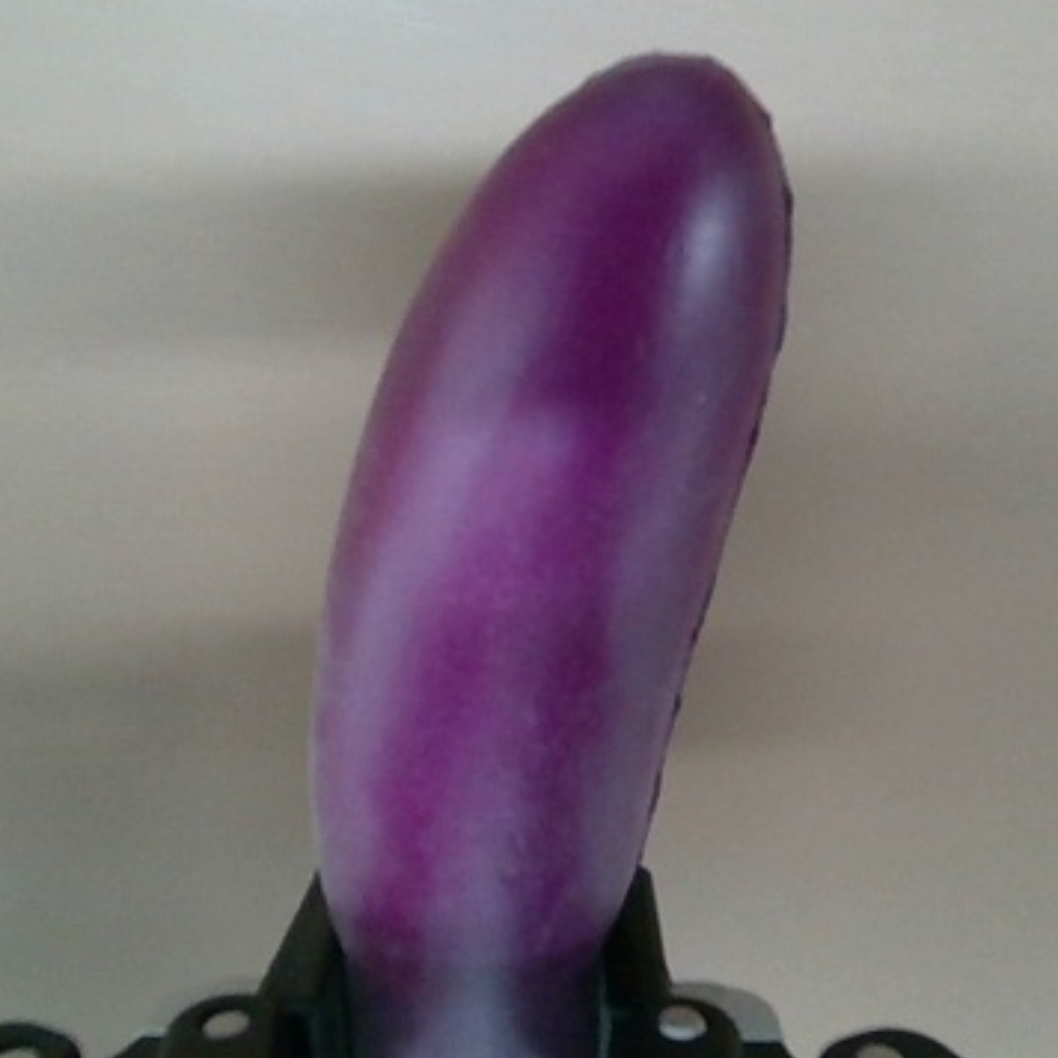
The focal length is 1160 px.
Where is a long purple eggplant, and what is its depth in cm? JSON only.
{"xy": [566, 411], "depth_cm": 10.9}
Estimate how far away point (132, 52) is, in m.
0.20
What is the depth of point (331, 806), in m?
0.13
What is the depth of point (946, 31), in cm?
20.4
